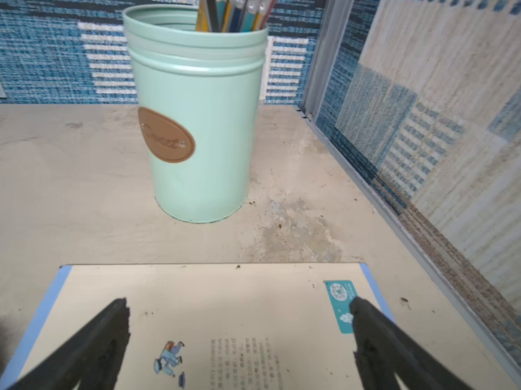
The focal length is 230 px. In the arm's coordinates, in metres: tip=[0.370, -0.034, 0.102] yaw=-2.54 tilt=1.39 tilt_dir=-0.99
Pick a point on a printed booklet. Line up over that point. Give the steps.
Printed booklet: pixel (217, 288)
Going straight down, the gripper lands at: (228, 381)
Offset right in the picture ≈ -0.011 m
Offset up in the picture ≈ 0.054 m
Picture right, in the arm's axes = (cos(yaw), sin(yaw)) = (cos(-2.54), sin(-2.54)) = (-0.824, -0.566)
Picture up, in the arm's axes = (-sin(yaw), cos(yaw)) = (0.566, -0.824)
Move = offset right · picture right + offset up · picture up = -0.011 · (-0.824, -0.566) + 0.054 · (0.566, -0.824) = (0.040, -0.038) m
Goal = tip + move = (0.370, -0.034) + (0.040, -0.038) = (0.410, -0.072) m
Distance to move = √(0.040² + (-0.038)²) = 0.055 m
Lined up before the move (within 0.02 m)? 0.055 ≥ 0.02, so no
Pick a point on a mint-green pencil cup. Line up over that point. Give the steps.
Mint-green pencil cup: pixel (200, 122)
Going straight down, the gripper lands at: (228, 381)
Offset right in the picture ≈ -0.033 m
Offset up in the picture ≈ 0.113 m
Picture right, in the arm's axes = (cos(yaw), sin(yaw)) = (cos(-2.54), sin(-2.54)) = (-0.824, -0.566)
Picture up, in the arm's axes = (-sin(yaw), cos(yaw)) = (0.566, -0.824)
Move = offset right · picture right + offset up · picture up = -0.033 · (-0.824, -0.566) + 0.113 · (0.566, -0.824) = (0.091, -0.074) m
Goal = tip + move = (0.370, -0.034) + (0.091, -0.074) = (0.461, -0.108) m
Distance to move = √(0.091² + (-0.074)²) = 0.117 m
Lined up before the move (within 0.02 m)? 0.117 ≥ 0.02, so no
